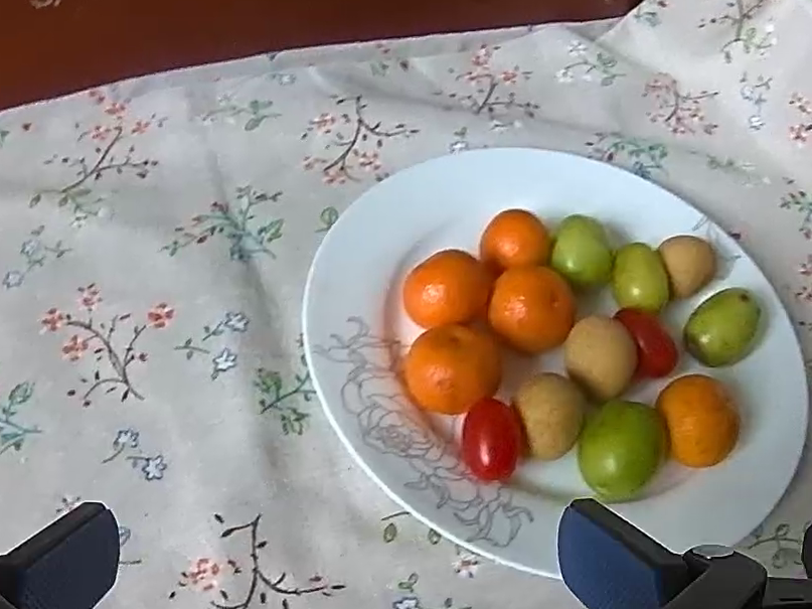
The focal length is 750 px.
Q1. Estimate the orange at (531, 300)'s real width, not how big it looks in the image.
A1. 3.2 centimetres

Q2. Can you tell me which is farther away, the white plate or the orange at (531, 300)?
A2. the white plate

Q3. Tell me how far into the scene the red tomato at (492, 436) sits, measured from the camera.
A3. 23.8 centimetres

